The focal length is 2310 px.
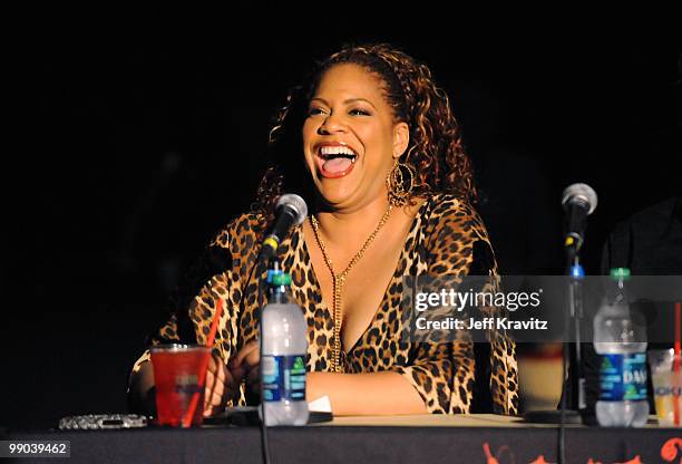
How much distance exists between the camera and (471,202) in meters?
6.58

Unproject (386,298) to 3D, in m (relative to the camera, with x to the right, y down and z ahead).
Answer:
(0.12, 0.17, 6.02)

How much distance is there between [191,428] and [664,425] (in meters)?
0.84

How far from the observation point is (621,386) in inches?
159

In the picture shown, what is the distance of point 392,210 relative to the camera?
20.8 feet

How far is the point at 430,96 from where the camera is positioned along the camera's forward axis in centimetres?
655

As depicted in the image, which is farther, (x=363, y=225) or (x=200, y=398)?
(x=363, y=225)

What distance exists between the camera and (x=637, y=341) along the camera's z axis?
15.7 feet

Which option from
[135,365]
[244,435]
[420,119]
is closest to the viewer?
[244,435]

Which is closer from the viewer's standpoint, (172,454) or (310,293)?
(172,454)

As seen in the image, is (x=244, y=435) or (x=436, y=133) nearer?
(x=244, y=435)

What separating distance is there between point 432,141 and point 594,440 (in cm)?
270

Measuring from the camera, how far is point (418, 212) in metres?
6.22

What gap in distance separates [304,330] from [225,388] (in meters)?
0.46

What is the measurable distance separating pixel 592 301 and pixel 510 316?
0.71 feet

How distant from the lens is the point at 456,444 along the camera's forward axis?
392cm

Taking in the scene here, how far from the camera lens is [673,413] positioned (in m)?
4.21

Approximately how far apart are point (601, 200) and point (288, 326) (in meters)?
4.54

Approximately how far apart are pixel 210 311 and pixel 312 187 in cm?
75

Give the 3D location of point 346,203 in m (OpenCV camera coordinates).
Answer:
(0.01, -0.08, 6.14)

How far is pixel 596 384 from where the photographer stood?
4.38m

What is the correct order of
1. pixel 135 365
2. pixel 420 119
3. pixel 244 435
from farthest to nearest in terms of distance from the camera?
1. pixel 420 119
2. pixel 135 365
3. pixel 244 435

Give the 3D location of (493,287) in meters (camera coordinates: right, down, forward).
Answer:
(0.37, 0.13, 5.65)
